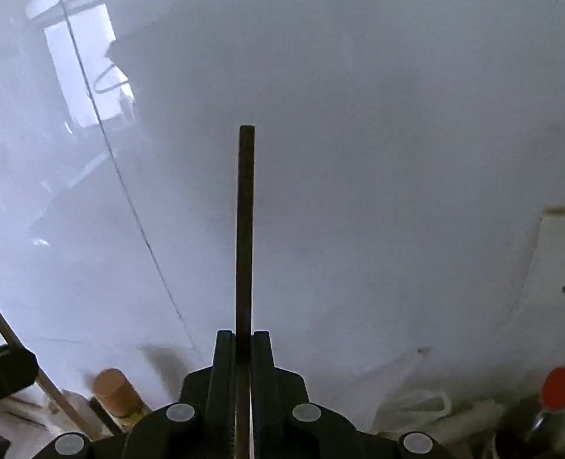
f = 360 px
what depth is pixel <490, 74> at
About 0.140 m.

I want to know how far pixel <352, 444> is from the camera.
About 0.068 m.

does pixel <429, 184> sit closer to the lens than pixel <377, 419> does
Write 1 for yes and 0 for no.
1

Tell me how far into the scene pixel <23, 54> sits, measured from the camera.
About 0.140 m.

